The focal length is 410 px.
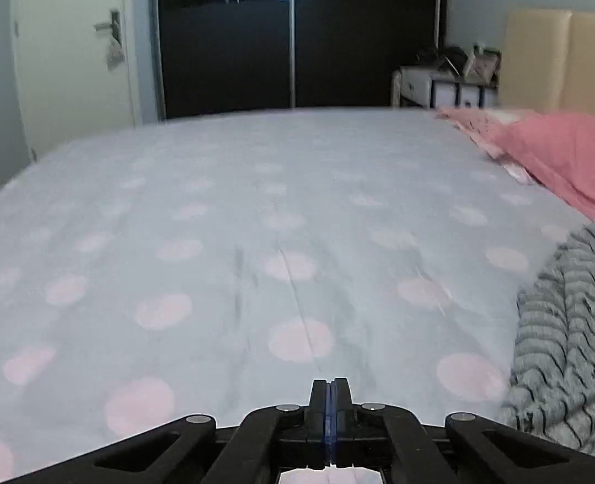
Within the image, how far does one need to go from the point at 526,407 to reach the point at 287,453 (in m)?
0.312

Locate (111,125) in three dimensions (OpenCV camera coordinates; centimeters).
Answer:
(-113.2, -73.0, 226.9)

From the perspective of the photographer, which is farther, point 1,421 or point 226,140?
point 226,140

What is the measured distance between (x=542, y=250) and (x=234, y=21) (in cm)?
211.6

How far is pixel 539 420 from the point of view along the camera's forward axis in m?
0.289

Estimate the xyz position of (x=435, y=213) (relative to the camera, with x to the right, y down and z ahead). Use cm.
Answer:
(23.9, -5.3, 69.5)

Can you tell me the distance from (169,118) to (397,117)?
146.0cm

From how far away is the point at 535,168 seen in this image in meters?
0.866

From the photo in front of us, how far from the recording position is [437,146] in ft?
3.575

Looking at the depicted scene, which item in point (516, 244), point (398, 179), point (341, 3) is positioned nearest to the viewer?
point (516, 244)

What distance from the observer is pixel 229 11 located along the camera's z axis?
207.0 cm

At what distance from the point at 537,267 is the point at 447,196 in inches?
10.63

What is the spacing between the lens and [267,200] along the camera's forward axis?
2.461ft

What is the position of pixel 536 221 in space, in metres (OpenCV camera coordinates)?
(0.438, -0.049, 0.675)

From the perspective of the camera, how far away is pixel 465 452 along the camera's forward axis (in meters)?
0.077

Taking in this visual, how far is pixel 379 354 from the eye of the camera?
397 millimetres

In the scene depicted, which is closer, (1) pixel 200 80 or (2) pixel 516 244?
(2) pixel 516 244

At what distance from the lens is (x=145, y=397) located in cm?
35.5

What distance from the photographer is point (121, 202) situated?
2.591ft

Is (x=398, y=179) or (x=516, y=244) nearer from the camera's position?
(x=516, y=244)

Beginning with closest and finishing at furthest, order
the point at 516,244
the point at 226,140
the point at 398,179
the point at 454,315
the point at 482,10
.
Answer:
the point at 454,315
the point at 516,244
the point at 398,179
the point at 226,140
the point at 482,10

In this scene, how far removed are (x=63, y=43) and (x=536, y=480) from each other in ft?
9.043

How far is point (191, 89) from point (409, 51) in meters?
1.273
